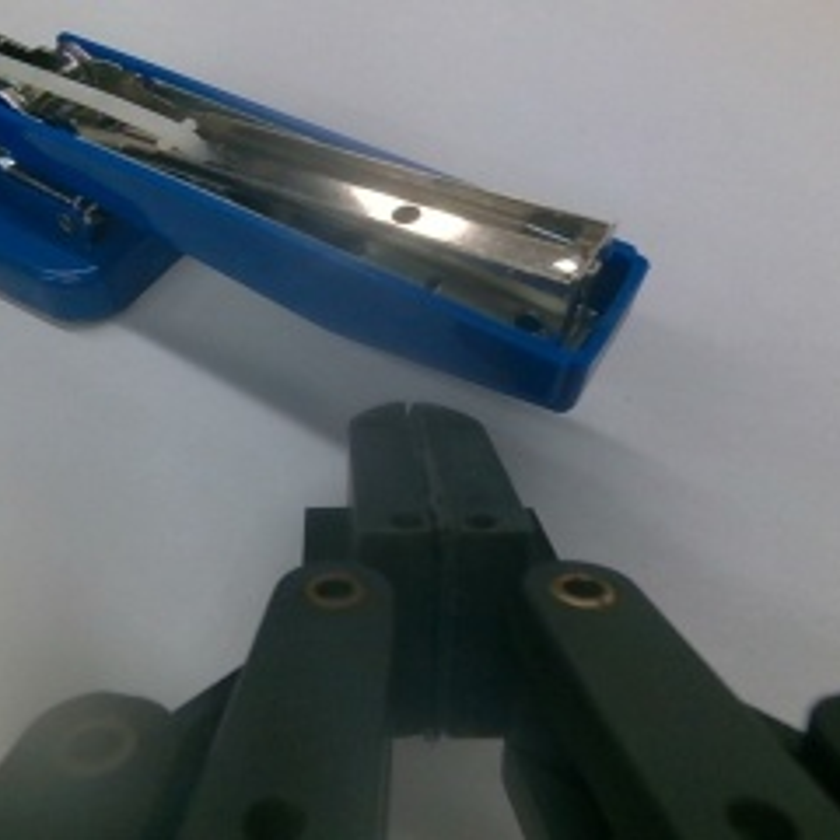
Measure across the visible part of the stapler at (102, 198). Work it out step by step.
True span ≈ 4.8 cm
Edge pixels: (59, 320), (150, 63)
Span in pixels = √((150 - 59)² + (320 - 63)²) = 273 px
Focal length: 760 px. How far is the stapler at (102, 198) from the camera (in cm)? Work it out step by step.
Depth = focal length × true span / span in pixels = 760 × 4.8 / 273 = 13.4 cm
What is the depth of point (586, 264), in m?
0.094
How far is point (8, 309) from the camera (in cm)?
14.4
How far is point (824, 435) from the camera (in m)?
0.129
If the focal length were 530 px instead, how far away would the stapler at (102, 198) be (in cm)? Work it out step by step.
Depth = focal length × true span / span in pixels = 530 × 4.8 / 273 = 9.3 cm
